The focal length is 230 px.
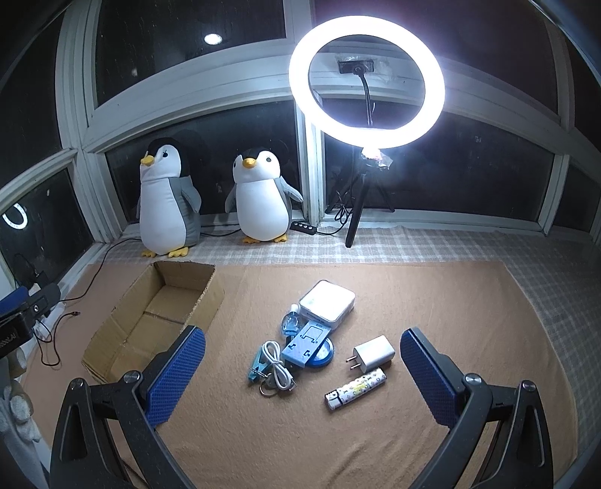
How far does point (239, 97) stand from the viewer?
40.0cm

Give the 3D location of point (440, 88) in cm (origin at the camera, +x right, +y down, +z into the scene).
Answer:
(21.4, -26.6, 23.5)

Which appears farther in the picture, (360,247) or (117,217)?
(117,217)

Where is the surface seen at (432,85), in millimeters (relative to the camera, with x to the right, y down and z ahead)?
(201, -271, 236)

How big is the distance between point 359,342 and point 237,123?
54.0 cm

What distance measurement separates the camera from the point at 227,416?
0.775ft

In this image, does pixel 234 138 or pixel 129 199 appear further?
pixel 129 199

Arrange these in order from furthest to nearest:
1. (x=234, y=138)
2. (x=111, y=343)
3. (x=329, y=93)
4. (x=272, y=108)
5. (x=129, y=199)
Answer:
(x=129, y=199), (x=234, y=138), (x=272, y=108), (x=329, y=93), (x=111, y=343)

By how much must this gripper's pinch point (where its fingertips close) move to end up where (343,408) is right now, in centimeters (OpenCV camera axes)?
(5.0, 14.5, 11.2)

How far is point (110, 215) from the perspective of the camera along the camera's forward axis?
0.60 m

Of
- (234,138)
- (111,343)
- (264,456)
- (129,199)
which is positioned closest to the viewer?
(264,456)

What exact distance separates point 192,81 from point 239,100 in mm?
125

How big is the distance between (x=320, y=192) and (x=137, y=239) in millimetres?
597

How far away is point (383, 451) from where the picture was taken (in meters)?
0.19

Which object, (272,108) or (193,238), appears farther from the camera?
(193,238)

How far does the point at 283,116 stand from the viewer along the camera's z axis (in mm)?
467

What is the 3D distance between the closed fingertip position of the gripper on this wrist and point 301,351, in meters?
0.18

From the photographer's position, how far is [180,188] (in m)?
0.48

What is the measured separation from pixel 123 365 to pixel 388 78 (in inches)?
28.57

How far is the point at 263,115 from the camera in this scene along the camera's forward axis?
18.35 inches

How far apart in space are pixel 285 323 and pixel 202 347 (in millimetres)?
243

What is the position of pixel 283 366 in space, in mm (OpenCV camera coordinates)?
(-24, 137, 277)

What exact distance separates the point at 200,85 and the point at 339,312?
54.0 centimetres

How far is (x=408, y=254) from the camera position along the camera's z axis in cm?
47.2

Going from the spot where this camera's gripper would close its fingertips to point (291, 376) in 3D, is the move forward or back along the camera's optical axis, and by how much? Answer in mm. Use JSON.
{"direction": "forward", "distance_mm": 139}

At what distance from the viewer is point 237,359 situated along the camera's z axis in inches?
12.03

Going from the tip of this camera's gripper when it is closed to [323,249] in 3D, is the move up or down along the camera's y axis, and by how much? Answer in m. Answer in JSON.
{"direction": "up", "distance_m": 0.061}
